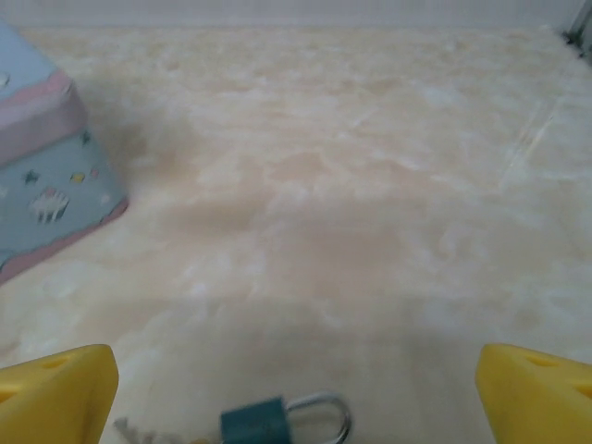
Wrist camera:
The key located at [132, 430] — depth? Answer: 140 mm
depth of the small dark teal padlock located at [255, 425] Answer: 131 mm
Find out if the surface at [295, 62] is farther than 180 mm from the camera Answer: Yes
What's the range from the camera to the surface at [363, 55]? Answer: 336 mm
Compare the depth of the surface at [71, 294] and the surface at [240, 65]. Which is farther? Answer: The surface at [240, 65]
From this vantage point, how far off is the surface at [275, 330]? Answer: 166 mm
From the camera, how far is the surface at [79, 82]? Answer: 309 mm
